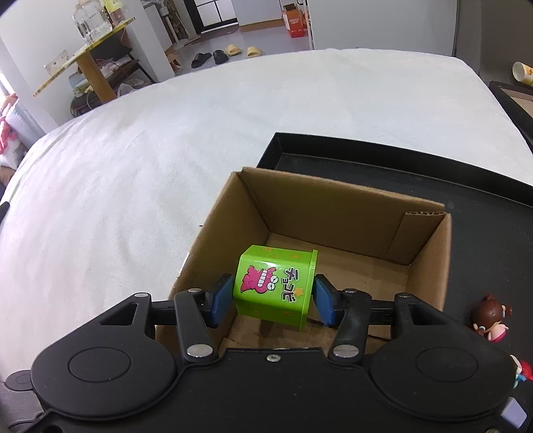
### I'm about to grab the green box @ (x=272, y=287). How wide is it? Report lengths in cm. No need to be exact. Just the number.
4

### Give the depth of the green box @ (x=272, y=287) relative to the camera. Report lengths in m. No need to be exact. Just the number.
0.13

